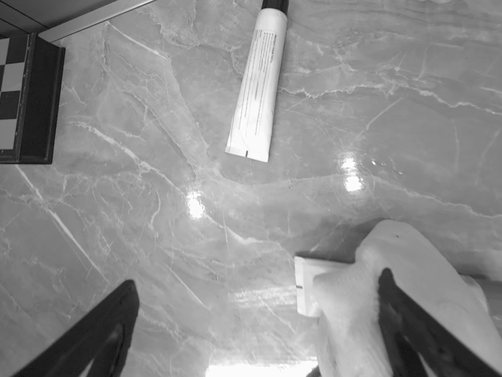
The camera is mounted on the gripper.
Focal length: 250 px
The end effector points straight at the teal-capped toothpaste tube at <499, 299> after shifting 18 centimeters right and 8 centimeters down.
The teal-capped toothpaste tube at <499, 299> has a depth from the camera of 18 centimeters.
